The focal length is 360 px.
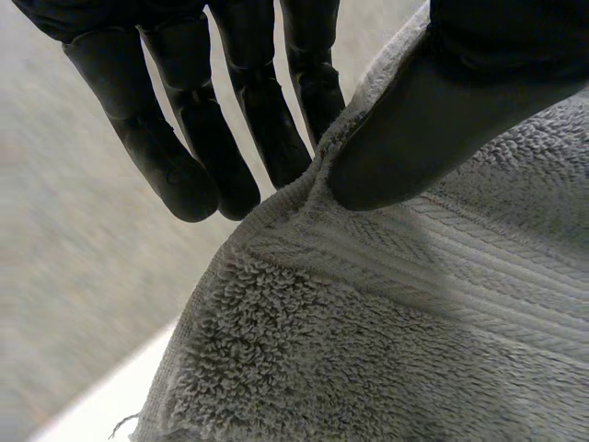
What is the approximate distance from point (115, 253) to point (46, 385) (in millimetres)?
247

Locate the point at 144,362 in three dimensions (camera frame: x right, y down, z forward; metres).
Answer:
(-0.264, 0.243, 0.631)

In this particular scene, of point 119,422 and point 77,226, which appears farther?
point 77,226

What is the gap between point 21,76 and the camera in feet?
1.809

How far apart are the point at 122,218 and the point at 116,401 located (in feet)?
0.985

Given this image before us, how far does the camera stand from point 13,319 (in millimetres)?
579

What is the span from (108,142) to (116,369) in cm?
41.0

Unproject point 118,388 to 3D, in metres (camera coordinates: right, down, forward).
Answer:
(-0.299, 0.277, 0.605)

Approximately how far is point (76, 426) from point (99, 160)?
0.434 metres

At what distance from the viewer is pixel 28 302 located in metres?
0.586

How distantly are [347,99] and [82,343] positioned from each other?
2.379 feet

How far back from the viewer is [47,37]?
22.07 inches

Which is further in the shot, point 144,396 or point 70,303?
point 70,303

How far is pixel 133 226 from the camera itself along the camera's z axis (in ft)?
2.126

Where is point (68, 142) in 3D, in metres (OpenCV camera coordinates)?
(-0.372, -0.134, 0.588)

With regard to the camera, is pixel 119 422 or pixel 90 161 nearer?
pixel 119 422

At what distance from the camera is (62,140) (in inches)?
22.98

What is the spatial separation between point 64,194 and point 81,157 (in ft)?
0.224

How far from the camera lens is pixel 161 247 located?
674 millimetres

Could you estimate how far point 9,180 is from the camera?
55.8cm

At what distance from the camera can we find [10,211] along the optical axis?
1.845 ft
